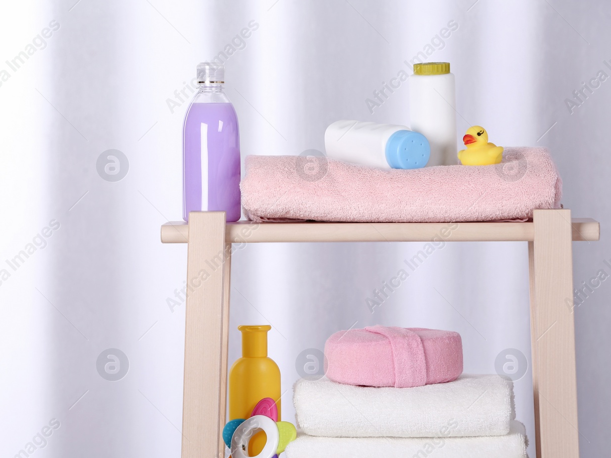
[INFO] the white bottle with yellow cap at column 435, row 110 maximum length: 0.13 meters.
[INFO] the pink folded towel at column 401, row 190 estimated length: 0.38 meters.
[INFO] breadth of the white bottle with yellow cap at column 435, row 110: 0.06 meters.
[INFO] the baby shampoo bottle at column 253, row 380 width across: 0.07 meters.
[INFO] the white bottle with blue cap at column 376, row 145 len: 0.13 meters.
